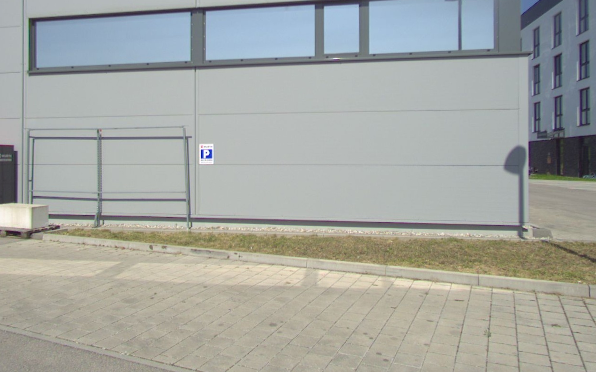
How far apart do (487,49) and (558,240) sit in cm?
347

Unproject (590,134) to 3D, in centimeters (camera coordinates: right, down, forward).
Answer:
(1957, -346, 3405)

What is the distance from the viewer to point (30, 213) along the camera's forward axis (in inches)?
327

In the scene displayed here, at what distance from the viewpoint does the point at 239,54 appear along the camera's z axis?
933cm

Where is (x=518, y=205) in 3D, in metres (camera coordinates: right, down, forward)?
(3.92, 0.32, 9.02)

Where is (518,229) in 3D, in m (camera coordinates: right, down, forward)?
(3.92, 0.74, 9.08)

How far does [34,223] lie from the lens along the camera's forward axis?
27.5ft

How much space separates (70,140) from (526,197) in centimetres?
902

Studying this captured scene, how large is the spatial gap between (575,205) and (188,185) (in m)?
12.2

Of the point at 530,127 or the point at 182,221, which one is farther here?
the point at 182,221

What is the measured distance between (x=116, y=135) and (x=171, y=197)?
5.74ft

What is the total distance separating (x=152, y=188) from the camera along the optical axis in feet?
31.5

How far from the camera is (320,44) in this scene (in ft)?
30.4

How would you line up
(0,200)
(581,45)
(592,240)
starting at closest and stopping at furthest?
(592,240) < (0,200) < (581,45)

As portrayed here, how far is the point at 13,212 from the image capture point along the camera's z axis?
8415 millimetres

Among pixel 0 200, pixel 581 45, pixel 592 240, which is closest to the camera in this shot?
pixel 592 240

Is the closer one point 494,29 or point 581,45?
point 494,29

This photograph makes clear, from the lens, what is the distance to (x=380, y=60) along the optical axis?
9065 mm

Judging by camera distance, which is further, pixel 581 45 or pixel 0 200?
pixel 581 45

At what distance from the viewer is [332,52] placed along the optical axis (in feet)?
30.4

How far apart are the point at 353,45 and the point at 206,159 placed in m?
3.63

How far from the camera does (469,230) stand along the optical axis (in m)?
9.21

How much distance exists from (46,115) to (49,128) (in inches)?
13.1
